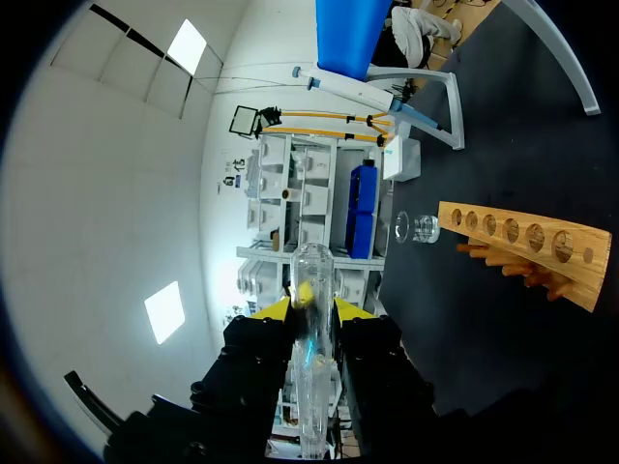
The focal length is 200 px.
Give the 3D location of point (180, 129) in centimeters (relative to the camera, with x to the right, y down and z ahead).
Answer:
(-150.2, -108.9, 175.6)

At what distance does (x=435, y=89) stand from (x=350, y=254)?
170.2 cm

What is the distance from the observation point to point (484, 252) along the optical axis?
16.9 cm

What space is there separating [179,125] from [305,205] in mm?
1709

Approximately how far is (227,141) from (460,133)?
2.625 metres

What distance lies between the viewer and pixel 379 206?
6.832 feet

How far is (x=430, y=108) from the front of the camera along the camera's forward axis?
37.5 centimetres

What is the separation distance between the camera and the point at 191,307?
7.552ft

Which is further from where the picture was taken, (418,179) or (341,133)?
(341,133)

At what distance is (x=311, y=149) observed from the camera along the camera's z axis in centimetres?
213.2

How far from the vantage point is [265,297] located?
2031 millimetres

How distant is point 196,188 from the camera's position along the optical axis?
2.340 meters

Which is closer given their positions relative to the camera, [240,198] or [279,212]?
[279,212]

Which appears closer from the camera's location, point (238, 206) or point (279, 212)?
point (279, 212)

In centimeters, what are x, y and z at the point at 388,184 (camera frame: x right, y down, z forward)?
(79.5, -43.9, 204.0)

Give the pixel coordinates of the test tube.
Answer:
(313, 282)

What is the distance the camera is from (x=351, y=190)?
2273mm

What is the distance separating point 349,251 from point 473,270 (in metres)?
1.869
